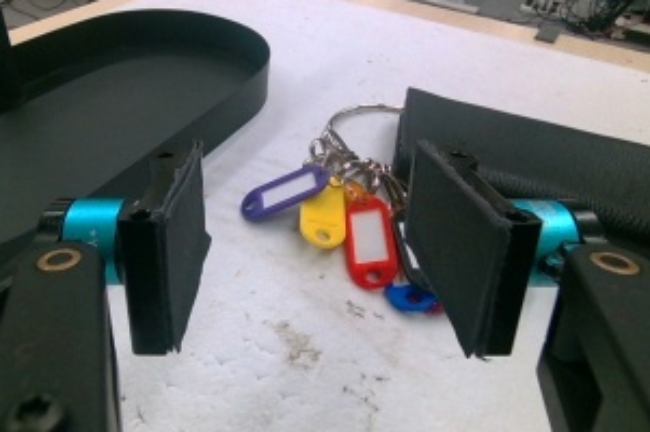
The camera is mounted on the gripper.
Looking at this photo, what's the depth of the wallet located at (586, 167)? Roughly is fine. Use a full sentence.
The wallet located at (586, 167) is at a depth of 244mm.

The key tags located at (327, 210): how wide? Roughly is fine. Use a full sentence.
From the image, the width of the key tags located at (327, 210) is estimated at 21mm.

